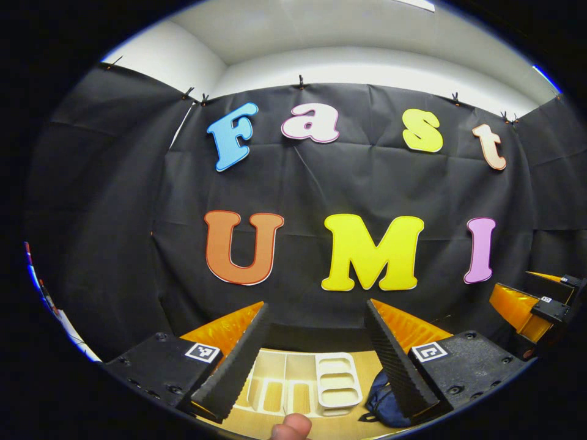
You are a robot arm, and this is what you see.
Point (391, 299) further away than point (157, 219)? Return a boolean.
false

Looking at this photo, what's the depth of point (373, 233)? Tell me briefly.
Looks like 63 cm.

Which of these two is further from the camera: point (166, 159), point (359, 243)? Tell me briefly.
The farther one is point (166, 159).

At what distance from the camera does point (385, 134) appear? Tell me briefly.
I'd estimate 65 cm.

Give the depth of point (403, 301) relative to the camera. Tell me briefly.
57 cm from the camera.

Determine the distance from point (391, 299) to point (359, 243). Tell me briefly.
That's roughly 28 cm.

Distance between point (385, 134) and point (166, 159) please
Tell me briefly.
I get 100 cm.

